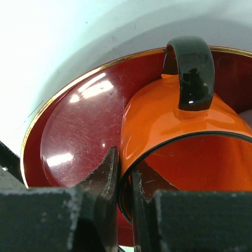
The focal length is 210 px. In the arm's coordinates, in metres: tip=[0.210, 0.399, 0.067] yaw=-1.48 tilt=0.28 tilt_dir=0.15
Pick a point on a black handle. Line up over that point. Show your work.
Black handle: pixel (191, 72)
Going straight down, the gripper lands at: (123, 116)
Gap right in the image ≈ 0.033 m
Gap up in the image ≈ 0.065 m
Image right, in the arm's axes = (cos(yaw), sin(yaw)) = (cos(-1.48), sin(-1.48)) = (0.091, -0.996)
Image up, in the arm's axes = (-sin(yaw), cos(yaw)) = (0.996, 0.091)
Move = gap right × image right + gap up × image up = 0.033 × (0.091, -0.996) + 0.065 × (0.996, 0.091) = (0.068, -0.027) m
Target = tip + move = (0.210, 0.399) + (0.068, -0.027) = (0.278, 0.372) m
Distance to move = √(0.068² + (-0.027)²) = 0.073 m
Already lined up (within 0.02 m)? 0.073 ≥ 0.02, so no
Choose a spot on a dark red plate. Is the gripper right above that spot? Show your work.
Dark red plate: pixel (77, 142)
Going straight down, the gripper lands at: (123, 116)
Gap right in the image ≈ -0.046 m
Gap up in the image ≈ -0.032 m
Image right, in the arm's axes = (cos(yaw), sin(yaw)) = (cos(-1.48), sin(-1.48)) = (0.091, -0.996)
Image up, in the arm's axes = (-sin(yaw), cos(yaw)) = (0.996, 0.091)
Move = gap right × image right + gap up × image up = -0.046 × (0.091, -0.996) + (-0.032) × (0.996, 0.091) = (-0.036, 0.043) m
Target = tip + move = (0.210, 0.399) + (-0.036, 0.043) = (0.174, 0.442) m
Distance to move = √((-0.036)² + 0.043²) = 0.056 m
Lined up (within 0.02 m)? 0.056 ≥ 0.02, so no
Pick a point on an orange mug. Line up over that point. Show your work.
Orange mug: pixel (182, 132)
Going straight down, the gripper lands at: (123, 116)
Gap right in the image ≈ 0.030 m
Gap up in the image ≈ 0.040 m (measured in the arm's xy plane; from this camera angle, the point appears below the landing spot)
Image right, in the arm's axes = (cos(yaw), sin(yaw)) = (cos(-1.48), sin(-1.48)) = (0.091, -0.996)
Image up, in the arm's axes = (-sin(yaw), cos(yaw)) = (0.996, 0.091)
Move = gap right × image right + gap up × image up = 0.030 × (0.091, -0.996) + 0.040 × (0.996, 0.091) = (0.043, -0.026) m
Target = tip + move = (0.210, 0.399) + (0.043, -0.026) = (0.253, 0.373) m
Distance to move = √(0.043² + (-0.026)²) = 0.050 m
Already lined up (within 0.02 m)? 0.050 ≥ 0.02, so no
